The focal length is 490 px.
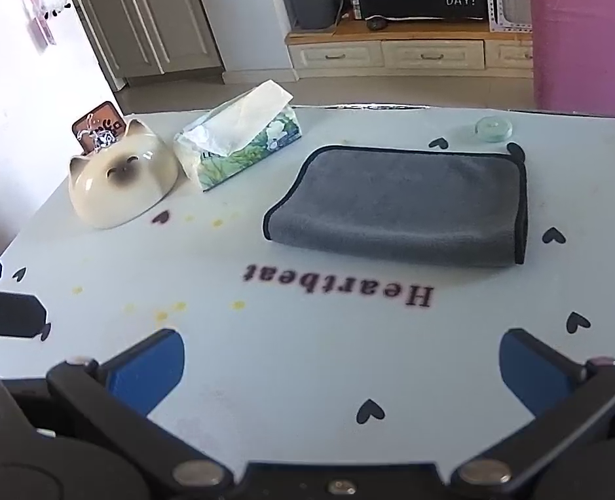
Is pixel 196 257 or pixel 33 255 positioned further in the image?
pixel 33 255

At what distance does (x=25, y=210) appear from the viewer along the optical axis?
4.011 ft

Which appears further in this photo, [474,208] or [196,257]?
[196,257]

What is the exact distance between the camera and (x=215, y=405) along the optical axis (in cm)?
45.7

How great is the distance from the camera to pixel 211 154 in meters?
0.660

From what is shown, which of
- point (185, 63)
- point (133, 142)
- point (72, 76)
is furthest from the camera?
point (185, 63)

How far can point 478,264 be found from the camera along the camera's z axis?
48.5cm

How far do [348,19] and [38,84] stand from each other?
1.613 meters

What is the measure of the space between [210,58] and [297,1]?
2.218 feet

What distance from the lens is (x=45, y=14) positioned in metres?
1.127

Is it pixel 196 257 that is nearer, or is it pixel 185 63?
pixel 196 257

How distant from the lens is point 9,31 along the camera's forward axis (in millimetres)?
1061

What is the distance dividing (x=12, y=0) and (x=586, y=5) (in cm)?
189.2

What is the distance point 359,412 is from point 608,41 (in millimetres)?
1749

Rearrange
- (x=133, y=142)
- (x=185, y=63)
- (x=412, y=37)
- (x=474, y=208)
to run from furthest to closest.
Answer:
(x=185, y=63), (x=412, y=37), (x=133, y=142), (x=474, y=208)

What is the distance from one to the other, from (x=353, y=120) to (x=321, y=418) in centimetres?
47.3

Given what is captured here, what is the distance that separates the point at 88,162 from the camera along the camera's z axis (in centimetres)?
64.7

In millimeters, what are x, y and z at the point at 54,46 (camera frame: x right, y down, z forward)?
(-760, -575, 1203)

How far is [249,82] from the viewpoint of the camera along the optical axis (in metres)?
2.574

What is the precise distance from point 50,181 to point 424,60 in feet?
5.526

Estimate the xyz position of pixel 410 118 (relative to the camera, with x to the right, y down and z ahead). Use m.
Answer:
(0.155, -0.198, 0.704)

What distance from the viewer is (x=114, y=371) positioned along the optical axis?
0.324 feet

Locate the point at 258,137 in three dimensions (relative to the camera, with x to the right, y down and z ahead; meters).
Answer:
(-0.071, -0.158, 0.679)
